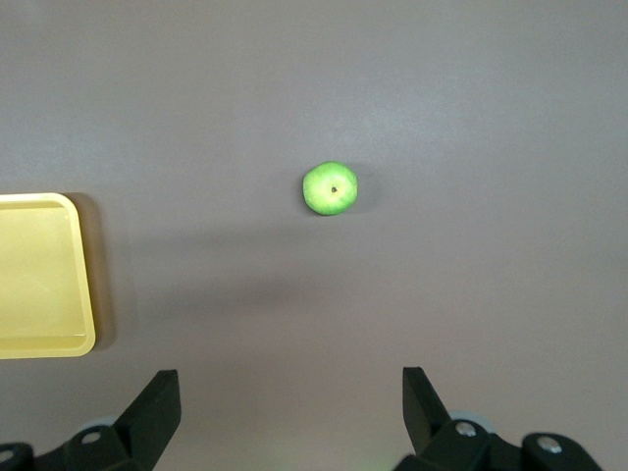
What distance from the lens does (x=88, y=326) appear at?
1.974 feet

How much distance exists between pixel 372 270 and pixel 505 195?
0.232 meters

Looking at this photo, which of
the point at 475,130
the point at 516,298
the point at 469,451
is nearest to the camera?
the point at 469,451

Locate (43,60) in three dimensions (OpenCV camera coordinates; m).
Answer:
(-0.406, -0.263, 0.560)

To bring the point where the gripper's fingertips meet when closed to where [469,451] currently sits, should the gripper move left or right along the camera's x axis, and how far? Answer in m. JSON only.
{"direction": "right", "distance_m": 0.049}

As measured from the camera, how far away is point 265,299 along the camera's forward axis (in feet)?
2.017

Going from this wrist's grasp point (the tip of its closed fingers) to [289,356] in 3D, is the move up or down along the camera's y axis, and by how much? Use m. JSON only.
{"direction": "down", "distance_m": 0.139}

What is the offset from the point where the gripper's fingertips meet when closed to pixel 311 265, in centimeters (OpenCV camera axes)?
(0.3, -1.5, 43.9)

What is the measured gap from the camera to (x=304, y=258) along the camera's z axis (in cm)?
60.1

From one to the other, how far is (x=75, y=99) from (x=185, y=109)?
170 mm

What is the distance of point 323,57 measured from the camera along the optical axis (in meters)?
0.548

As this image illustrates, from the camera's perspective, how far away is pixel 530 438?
9.8cm

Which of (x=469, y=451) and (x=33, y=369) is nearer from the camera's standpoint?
(x=469, y=451)

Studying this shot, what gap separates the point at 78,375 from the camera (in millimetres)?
649

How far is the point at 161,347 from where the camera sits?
0.635 metres

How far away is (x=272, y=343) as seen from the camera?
2.060 feet

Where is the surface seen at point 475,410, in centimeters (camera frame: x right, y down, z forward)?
(26.9, 29.4, 63.8)

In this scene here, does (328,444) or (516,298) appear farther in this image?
(328,444)

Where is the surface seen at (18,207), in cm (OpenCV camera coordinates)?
(-46.8, -4.6, 59.0)

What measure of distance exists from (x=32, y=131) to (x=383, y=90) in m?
0.537

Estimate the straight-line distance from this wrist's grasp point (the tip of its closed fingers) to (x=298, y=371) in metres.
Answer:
0.500

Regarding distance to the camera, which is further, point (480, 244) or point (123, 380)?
point (123, 380)

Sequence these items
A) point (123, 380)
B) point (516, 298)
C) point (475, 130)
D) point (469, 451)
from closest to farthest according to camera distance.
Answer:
point (469, 451), point (475, 130), point (516, 298), point (123, 380)

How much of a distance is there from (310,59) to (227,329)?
1.442 ft

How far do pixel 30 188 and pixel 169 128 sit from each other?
24.6 centimetres

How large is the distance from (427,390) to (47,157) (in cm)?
66.9

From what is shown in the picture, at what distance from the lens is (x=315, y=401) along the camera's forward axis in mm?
644
